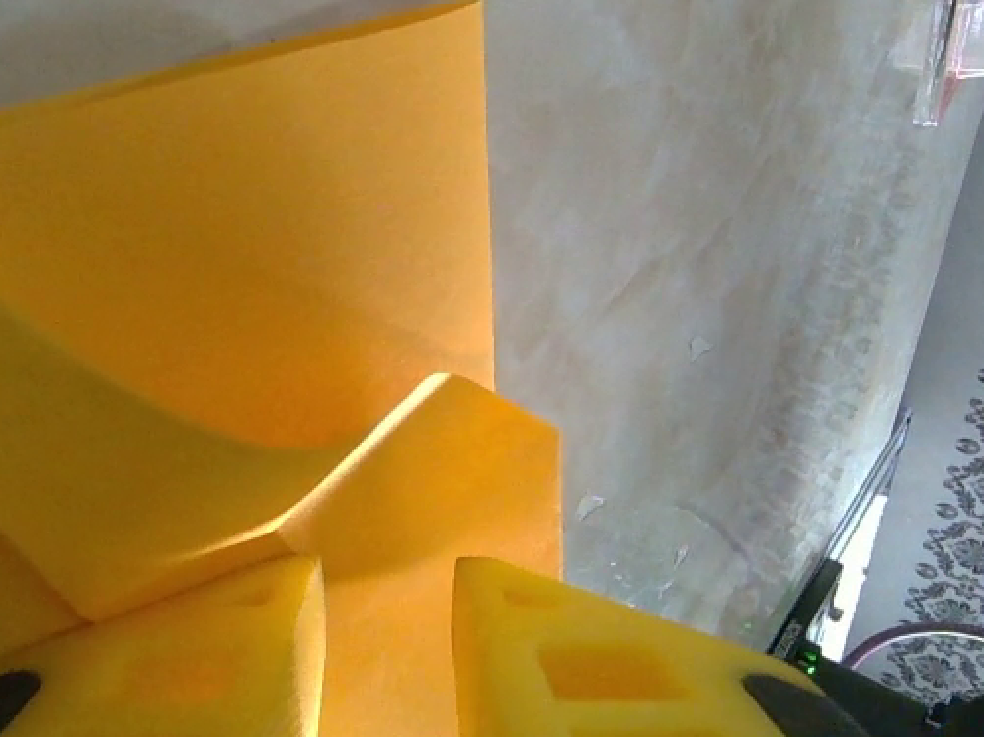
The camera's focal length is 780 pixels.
Input: Left or right of the claw is the thin orange-yellow paper sheet at (159,315)? Tell me briefly.
Output: Left, judging by the image.
